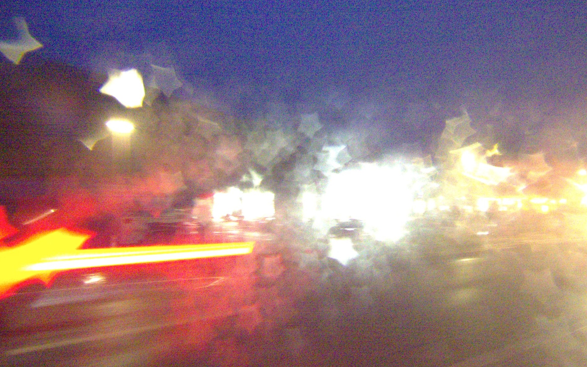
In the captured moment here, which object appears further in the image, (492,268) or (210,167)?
(210,167)

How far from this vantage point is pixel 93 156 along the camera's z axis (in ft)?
9.99

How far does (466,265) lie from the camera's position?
6.40m

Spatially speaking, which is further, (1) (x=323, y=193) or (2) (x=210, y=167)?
(1) (x=323, y=193)

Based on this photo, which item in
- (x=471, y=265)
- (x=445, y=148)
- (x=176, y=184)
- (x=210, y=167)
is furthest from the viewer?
(x=445, y=148)

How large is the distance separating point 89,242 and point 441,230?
10.5 m

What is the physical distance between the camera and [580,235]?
11.1 meters

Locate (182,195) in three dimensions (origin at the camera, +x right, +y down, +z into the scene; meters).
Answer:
(-0.94, 0.10, 2.82)

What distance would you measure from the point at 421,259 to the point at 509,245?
357 centimetres

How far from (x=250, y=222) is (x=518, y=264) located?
236 inches

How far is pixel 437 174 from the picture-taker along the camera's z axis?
39.4 m

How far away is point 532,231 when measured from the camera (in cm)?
1104

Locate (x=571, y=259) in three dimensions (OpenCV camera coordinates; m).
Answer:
(6.24, 1.63, 7.06)

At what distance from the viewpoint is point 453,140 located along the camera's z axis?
150ft

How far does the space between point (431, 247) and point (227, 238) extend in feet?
21.1

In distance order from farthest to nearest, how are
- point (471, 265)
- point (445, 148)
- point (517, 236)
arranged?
point (445, 148) > point (517, 236) > point (471, 265)

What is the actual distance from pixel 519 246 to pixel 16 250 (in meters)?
35.8

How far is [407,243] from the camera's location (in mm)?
7868

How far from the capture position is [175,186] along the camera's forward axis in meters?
2.85

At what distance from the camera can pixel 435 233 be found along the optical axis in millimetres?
9941

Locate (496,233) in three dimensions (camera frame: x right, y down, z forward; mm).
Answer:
(6607, 1560, 10354)

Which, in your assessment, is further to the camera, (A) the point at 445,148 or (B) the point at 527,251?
(A) the point at 445,148

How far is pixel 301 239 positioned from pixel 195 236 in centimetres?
381
